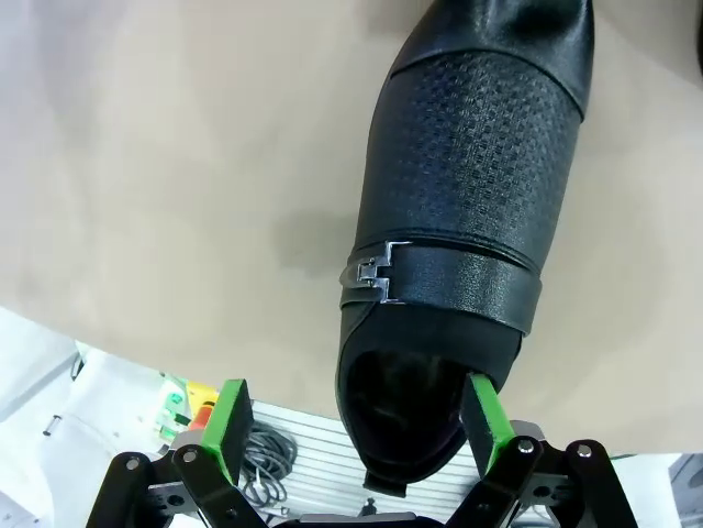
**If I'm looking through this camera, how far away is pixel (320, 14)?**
6.4 inches

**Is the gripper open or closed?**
It is open.

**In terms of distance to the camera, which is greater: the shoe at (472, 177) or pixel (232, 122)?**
pixel (232, 122)

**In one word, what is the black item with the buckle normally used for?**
Walking

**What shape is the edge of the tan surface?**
The edge of the tan surface is gently curved.

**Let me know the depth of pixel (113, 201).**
9.3 inches

